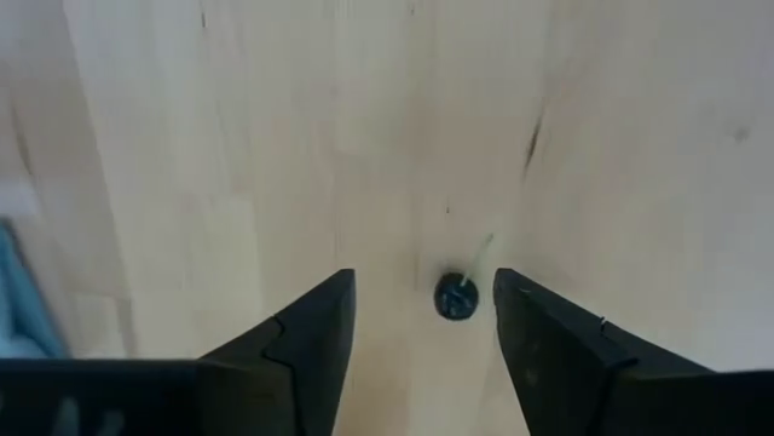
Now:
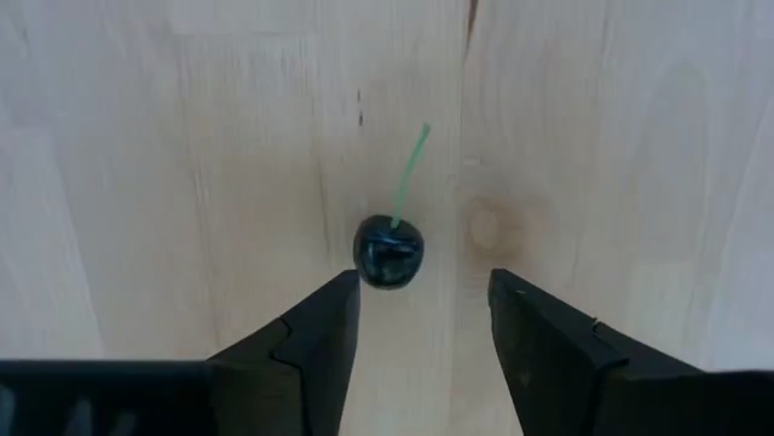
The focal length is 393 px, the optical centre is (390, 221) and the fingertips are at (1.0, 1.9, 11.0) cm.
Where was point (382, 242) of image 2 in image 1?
[453, 295]
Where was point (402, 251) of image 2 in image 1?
[465, 301]
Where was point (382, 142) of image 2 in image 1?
[461, 230]
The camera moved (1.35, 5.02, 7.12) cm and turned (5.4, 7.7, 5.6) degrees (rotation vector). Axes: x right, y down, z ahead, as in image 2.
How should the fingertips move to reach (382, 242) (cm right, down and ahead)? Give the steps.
In image 1: (453, 295)
Lens distortion: small
Corrected for the turn = (453, 295) rotated by (-5.4, -7.7, -5.6) degrees = (409, 329)
Shift in y = 329 - 242 = 87 px
Pixels from centre = 329 - 221 = 108 px
Depth = (focal length · move down - pixels from centre · move ahead) / shift = (393 · 5.02 - 108 · 7.12) / 87 = (1972.86 - 768.96) / 87 = 1203.9 / 87 = 13.8 cm
Right of the camera = (x - centre x) · depth / focal length = (382 - 390) · 13.8 / 393 = -0.3 cm
Down from the camera = (y - centre y) · depth / focal length = (242 - 221) · 13.8 / 393 = 0.7 cm
From the fingertips = (right, down, depth) - fingertips = (-0.3, 0.7, 13.8) - (1.0, 1.9, 11.0) = (-1.3, -1.2, 2.8) cm
Is that point where the fingertips would close? no
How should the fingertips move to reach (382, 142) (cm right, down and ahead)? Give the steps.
In image 1: (461, 230)
Lens distortion: small
Corrected for the turn = (461, 230) rotated by (-5.4, -7.7, -5.6) degrees = (410, 262)
Shift in y = 262 - 142 = 120 px
Pixels from centre = 262 - 221 = 41 px
Depth = (focal length · move down - pixels from centre · move ahead) / shift = (393 · 5.02 - 41 · 7.12) / 120 = (1972.86 - 291.92) / 120 = 1680.94 / 120 = 14.0 cm
Right of the camera = (x - centre x) · depth / focal length = (382 - 390) · 14.0 / 393 = -0.3 cm
Down from the camera = (y - centre y) · depth / focal length = (142 - 221) · 14.0 / 393 = -2.8 cm
From the fingertips = (right, down, depth) - fingertips = (-0.3, -2.8, 14.0) - (1.0, 1.9, 11.0) = (-1.3, -4.7, 3.0) cm
Is that point where the fingertips would close? no
